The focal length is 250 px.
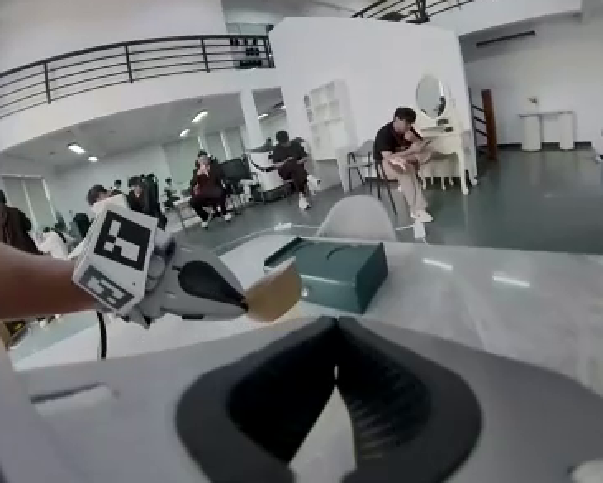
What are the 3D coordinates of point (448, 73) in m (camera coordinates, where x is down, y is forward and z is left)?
(-2.166, 2.440, -1.919)

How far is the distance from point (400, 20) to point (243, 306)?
6.368 m

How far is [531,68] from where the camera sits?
284.5 cm

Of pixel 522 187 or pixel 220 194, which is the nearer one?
pixel 522 187

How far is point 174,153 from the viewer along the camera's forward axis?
6.758m

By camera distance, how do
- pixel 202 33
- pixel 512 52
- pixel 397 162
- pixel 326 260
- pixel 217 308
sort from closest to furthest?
pixel 217 308
pixel 326 260
pixel 397 162
pixel 512 52
pixel 202 33

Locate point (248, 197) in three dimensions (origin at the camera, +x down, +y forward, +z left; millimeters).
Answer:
(-887, 5126, 1112)

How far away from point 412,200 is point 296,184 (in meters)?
2.166

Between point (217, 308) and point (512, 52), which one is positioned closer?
point (217, 308)

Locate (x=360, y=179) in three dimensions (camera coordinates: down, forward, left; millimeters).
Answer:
(-1119, 4346, -1081)

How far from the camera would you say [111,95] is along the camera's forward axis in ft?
11.788

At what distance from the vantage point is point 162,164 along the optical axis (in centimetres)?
671.0

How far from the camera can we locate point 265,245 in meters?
0.933

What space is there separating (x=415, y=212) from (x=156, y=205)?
3.653m

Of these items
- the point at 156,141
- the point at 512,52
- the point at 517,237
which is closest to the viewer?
the point at 517,237

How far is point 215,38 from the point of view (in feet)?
13.718

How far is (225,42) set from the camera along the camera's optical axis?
14.395 ft

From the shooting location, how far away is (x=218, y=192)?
163.94 inches

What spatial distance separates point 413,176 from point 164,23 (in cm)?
564.0

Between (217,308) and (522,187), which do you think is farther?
(522,187)

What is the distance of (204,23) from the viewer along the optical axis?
3.994 meters

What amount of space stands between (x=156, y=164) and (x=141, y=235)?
7.873 meters

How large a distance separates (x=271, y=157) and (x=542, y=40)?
5779 mm
